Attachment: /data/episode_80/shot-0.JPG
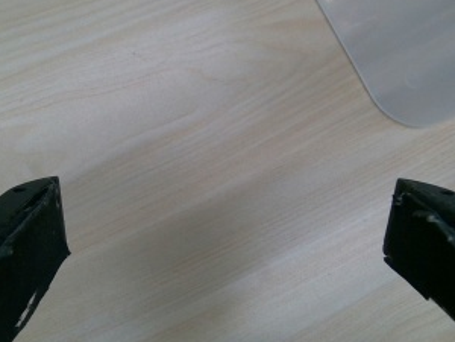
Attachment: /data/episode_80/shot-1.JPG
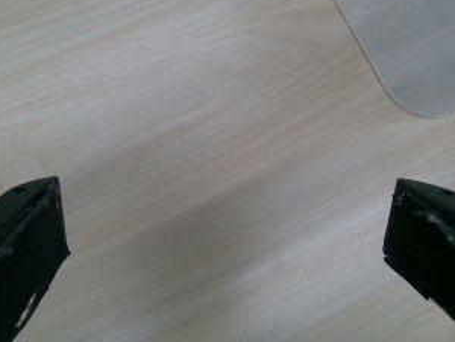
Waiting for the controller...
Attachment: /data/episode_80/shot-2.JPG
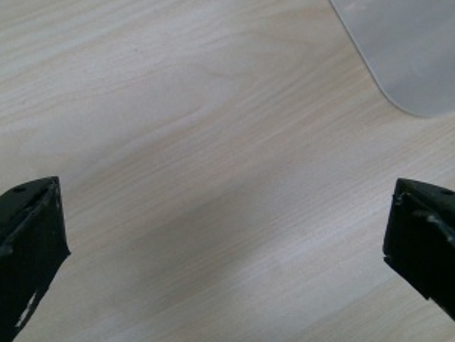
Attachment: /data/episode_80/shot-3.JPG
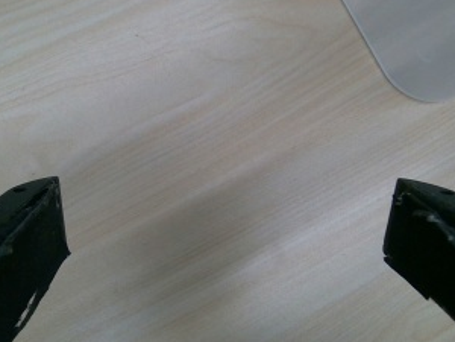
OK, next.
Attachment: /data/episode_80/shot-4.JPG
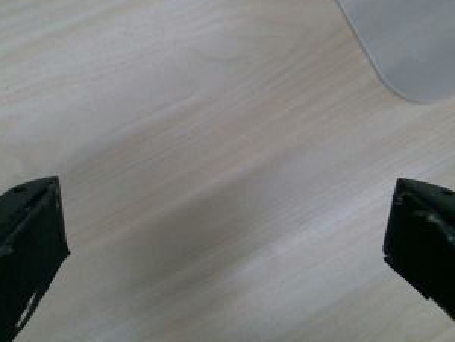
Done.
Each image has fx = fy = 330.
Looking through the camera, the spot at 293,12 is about 0.182 m away.
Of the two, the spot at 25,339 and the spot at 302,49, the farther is the spot at 302,49.
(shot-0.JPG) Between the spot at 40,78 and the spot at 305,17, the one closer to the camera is the spot at 40,78.
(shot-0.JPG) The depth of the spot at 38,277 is 0.075 m.
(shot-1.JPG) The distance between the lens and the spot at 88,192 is 0.162 m.
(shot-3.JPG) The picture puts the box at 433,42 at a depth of 0.197 m.
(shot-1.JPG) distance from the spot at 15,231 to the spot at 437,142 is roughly 0.207 m
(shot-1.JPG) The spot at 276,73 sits 0.185 m from the camera.
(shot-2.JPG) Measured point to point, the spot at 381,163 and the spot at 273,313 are 0.098 m apart.
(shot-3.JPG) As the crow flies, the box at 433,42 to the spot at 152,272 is 0.199 m.
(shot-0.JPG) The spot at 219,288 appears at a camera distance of 0.165 m.
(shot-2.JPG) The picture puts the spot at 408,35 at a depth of 0.199 m.
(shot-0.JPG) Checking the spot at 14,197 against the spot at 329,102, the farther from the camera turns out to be the spot at 329,102.
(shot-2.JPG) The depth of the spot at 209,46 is 0.180 m.
